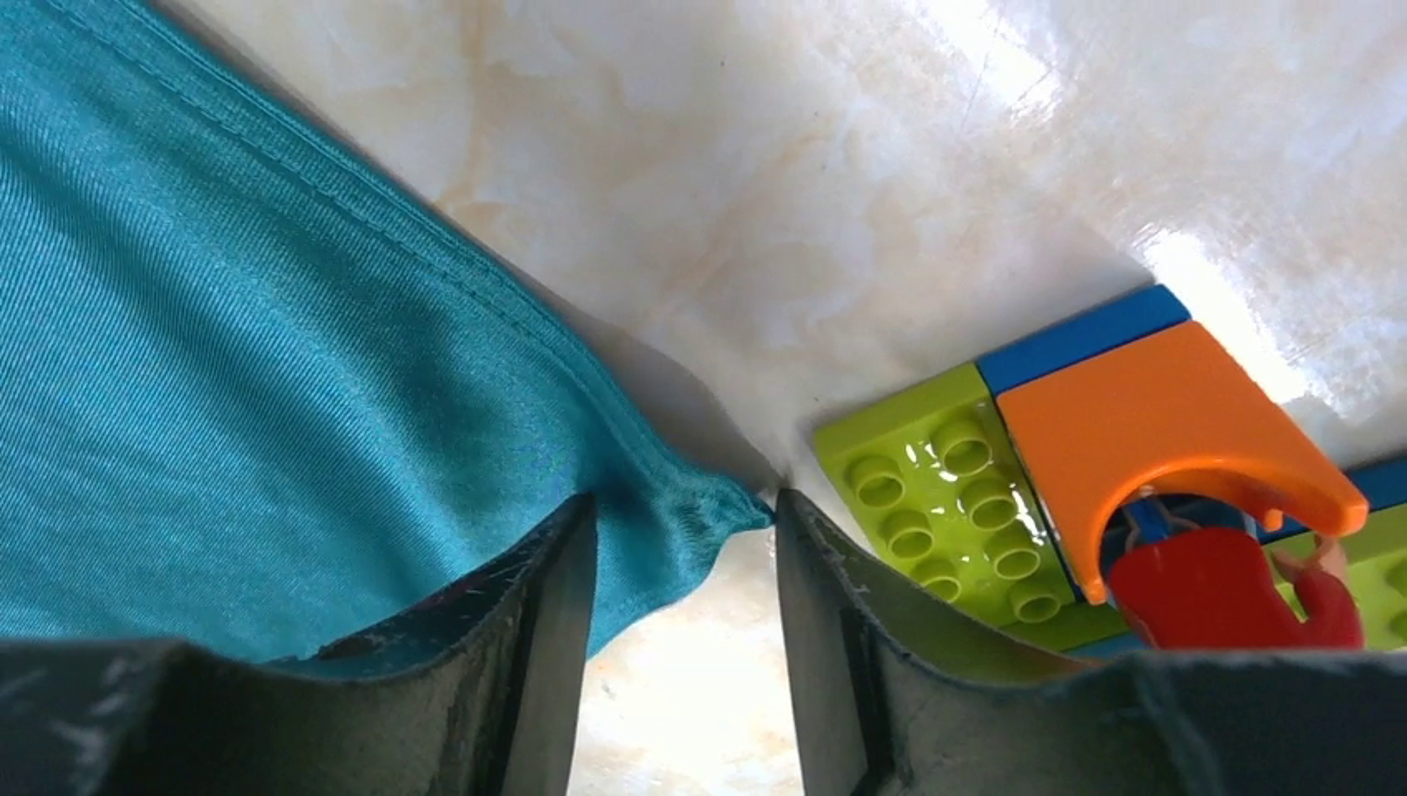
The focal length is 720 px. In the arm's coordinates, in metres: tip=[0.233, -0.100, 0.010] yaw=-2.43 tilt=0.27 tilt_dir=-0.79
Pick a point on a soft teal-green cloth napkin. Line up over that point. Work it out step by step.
Soft teal-green cloth napkin: pixel (309, 413)
Going straight down, the gripper lands at: (685, 501)
Error right in the image: about -0.070 m
Error up in the image: about 0.023 m
Image right, in the arm's axes = (cos(yaw), sin(yaw)) = (cos(-2.43), sin(-2.43)) = (-0.757, -0.653)
Image up, in the arm's axes = (-sin(yaw), cos(yaw)) = (0.653, -0.757)
Move = error right * image right + error up * image up = -0.070 * (-0.757, -0.653) + 0.023 * (0.653, -0.757) = (0.068, 0.028) m
New position = tip + move = (0.233, -0.100) + (0.068, 0.028) = (0.301, -0.072) m
Distance to move = sqrt(0.068^2 + 0.028^2) = 0.074 m
Lined up before moving (within 0.02 m)? 0.074 >= 0.02, so no
